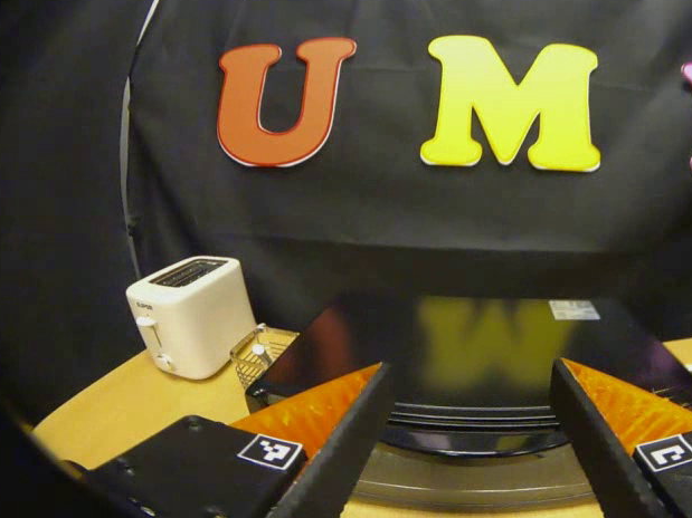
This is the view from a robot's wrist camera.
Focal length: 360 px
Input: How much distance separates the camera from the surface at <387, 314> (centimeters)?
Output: Roughly 32.9 centimeters.
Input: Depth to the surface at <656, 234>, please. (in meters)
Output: Roughly 0.439 meters.
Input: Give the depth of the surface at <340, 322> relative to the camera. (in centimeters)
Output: Roughly 31.8 centimeters.
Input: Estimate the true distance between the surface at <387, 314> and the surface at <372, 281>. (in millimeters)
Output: Roughly 293 millimeters.
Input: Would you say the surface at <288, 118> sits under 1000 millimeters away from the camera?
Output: Yes.
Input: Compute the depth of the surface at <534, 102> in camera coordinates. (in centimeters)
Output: Roughly 46.7 centimeters.
